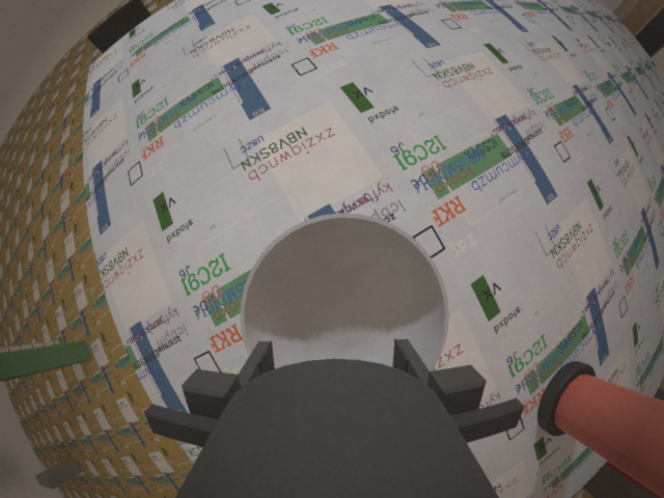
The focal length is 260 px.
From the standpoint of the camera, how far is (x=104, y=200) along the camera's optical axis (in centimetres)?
23.5

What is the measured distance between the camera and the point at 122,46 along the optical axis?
279 mm

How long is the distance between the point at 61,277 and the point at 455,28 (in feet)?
7.304

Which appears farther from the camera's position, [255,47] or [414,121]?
[255,47]

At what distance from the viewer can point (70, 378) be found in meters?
1.004

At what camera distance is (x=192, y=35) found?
0.262m

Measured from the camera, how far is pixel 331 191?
221 millimetres

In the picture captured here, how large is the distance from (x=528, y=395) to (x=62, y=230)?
2.291m

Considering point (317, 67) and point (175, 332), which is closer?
point (175, 332)

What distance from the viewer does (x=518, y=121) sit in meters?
0.222

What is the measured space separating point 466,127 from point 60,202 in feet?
7.634

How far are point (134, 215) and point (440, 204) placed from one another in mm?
313

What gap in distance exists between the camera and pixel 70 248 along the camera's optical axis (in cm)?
110.3

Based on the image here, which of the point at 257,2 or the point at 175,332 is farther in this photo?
the point at 257,2

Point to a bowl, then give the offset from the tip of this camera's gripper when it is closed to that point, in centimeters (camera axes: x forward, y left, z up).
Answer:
(344, 294), offset (9.6, -1.0, 1.2)

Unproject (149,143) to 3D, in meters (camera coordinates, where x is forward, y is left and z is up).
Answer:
(0.239, 0.214, 0.124)

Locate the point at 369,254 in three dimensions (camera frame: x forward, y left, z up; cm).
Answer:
(20.0, -2.9, -0.4)

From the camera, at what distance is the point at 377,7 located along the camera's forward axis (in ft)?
0.821
